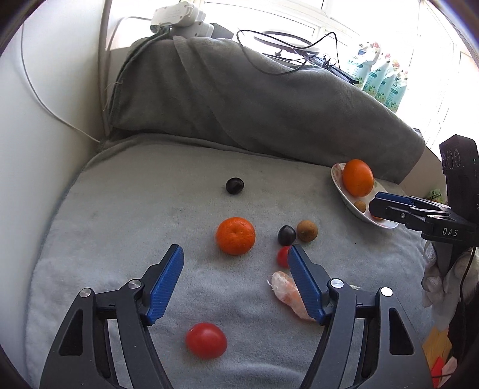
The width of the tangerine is 1.6in.
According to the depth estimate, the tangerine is 7.1in from the camera.
